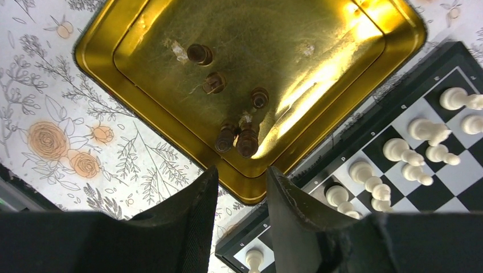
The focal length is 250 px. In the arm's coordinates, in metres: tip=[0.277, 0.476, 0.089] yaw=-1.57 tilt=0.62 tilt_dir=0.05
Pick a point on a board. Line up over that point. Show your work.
Board: at (448, 69)
Where the gripper would land: (244, 155)
Gap right in the picture ≈ 0.158 m
Gap up in the picture ≈ 0.059 m
Picture right, in the arm's axes = (cos(yaw), sin(yaw)) = (cos(-1.57), sin(-1.57)) = (0.001, -1.000)
Picture up, in the arm's axes = (-sin(yaw), cos(yaw)) = (1.000, 0.001)
Move = gap right · picture right + gap up · picture up = 0.158 · (0.001, -1.000) + 0.059 · (1.000, 0.001) = (0.059, -0.158) m
Target = tip + move = (0.277, 0.476) + (0.059, -0.158) = (0.336, 0.318) m
Distance to move = √(0.059² + (-0.158)²) = 0.169 m
Lined up before the move (within 0.02 m)? 0.169 ≥ 0.02, so no
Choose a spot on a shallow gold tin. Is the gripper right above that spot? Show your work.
Shallow gold tin: at (312, 49)
Where the gripper would land: (244, 155)
Gap right in the picture ≈ 0.054 m
Gap up in the picture ≈ 0.076 m
Picture right, in the arm's axes = (cos(yaw), sin(yaw)) = (cos(-1.57), sin(-1.57)) = (0.001, -1.000)
Picture up, in the arm's axes = (-sin(yaw), cos(yaw)) = (1.000, 0.001)
Move = gap right · picture right + gap up · picture up = 0.054 · (0.001, -1.000) + 0.076 · (1.000, 0.001) = (0.076, -0.054) m
Target = tip + move = (0.277, 0.476) + (0.076, -0.054) = (0.353, 0.422) m
Distance to move = √(0.076² + (-0.054)²) = 0.093 m
Lined up (within 0.02 m)? 0.093 ≥ 0.02, so no
